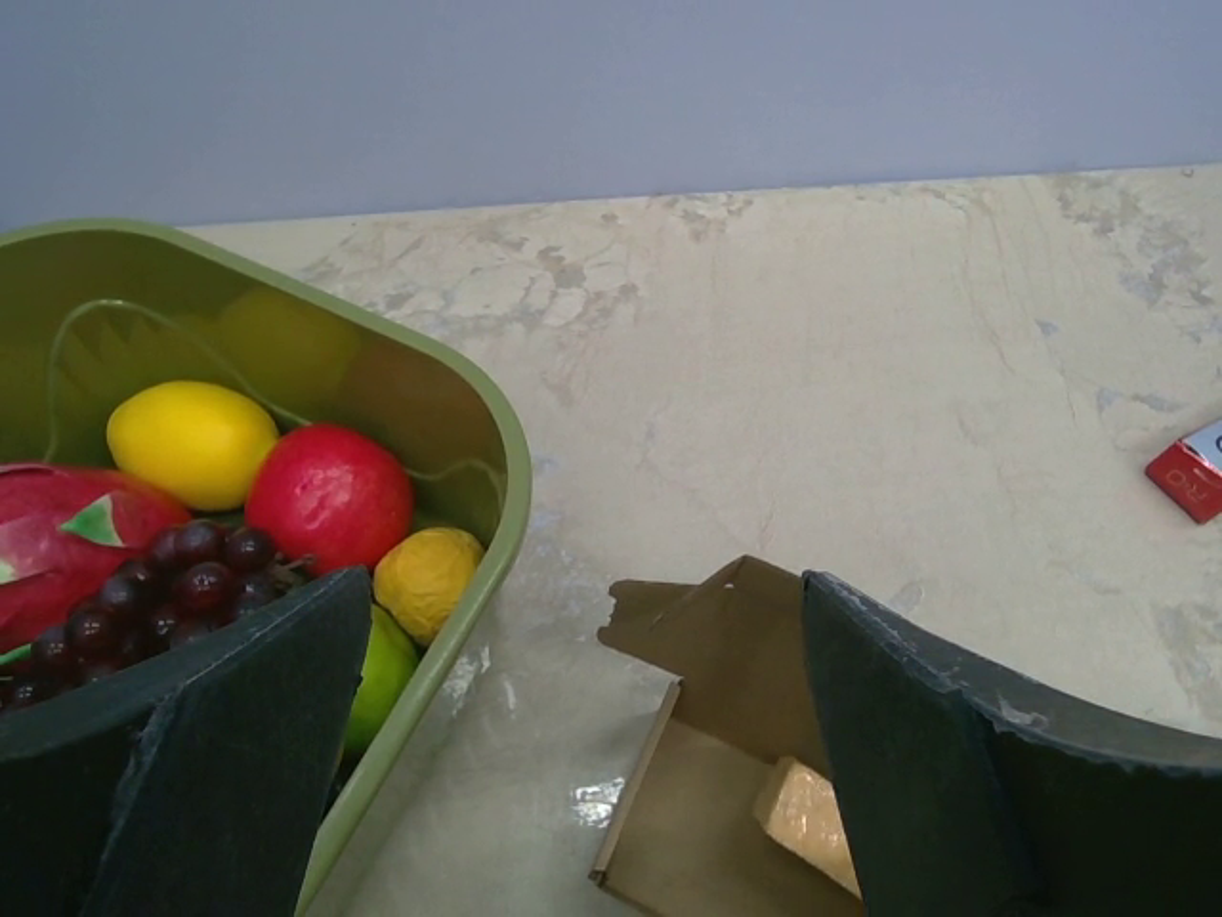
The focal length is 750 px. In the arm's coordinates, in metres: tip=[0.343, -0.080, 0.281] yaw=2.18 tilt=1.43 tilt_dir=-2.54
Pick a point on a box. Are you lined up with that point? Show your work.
Box: at (684, 851)
Spot straight below the gripper: (568, 808)
Offset right in the image: about 0.058 m
Offset up in the image: about -0.018 m
Image right, in the arm's axes = (cos(yaw), sin(yaw)) = (cos(2.18), sin(2.18)) = (-0.572, 0.820)
Image up, in the arm's axes = (-sin(yaw), cos(yaw)) = (-0.820, -0.572)
Move = offset right * image right + offset up * image up = 0.058 * (-0.572, 0.820) + (-0.018) * (-0.820, -0.572) = (-0.018, 0.058) m
Target = tip + move = (0.343, -0.080) + (-0.018, 0.058) = (0.325, -0.022) m
Length of the move = sqrt((-0.018)^2 + 0.058^2) = 0.061 m
Lined up (within 0.02 m)? 0.061 >= 0.02, so no
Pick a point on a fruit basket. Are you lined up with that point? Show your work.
Fruit basket: at (121, 306)
Spot straight below the gripper: (568, 808)
Offset right in the image: about -0.232 m
Offset up in the image: about 0.207 m
Image right, in the arm's axes = (cos(yaw), sin(yaw)) = (cos(2.18), sin(2.18)) = (-0.572, 0.820)
Image up, in the arm's axes = (-sin(yaw), cos(yaw)) = (-0.820, -0.572)
Move = offset right * image right + offset up * image up = -0.232 * (-0.572, 0.820) + 0.207 * (-0.820, -0.572) = (-0.037, -0.309) m
Target = tip + move = (0.343, -0.080) + (-0.037, -0.309) = (0.306, -0.389) m
Length of the move = sqrt((-0.037)^2 + (-0.309)^2) = 0.311 m
Lined up (within 0.02 m)? 0.311 >= 0.02, so no
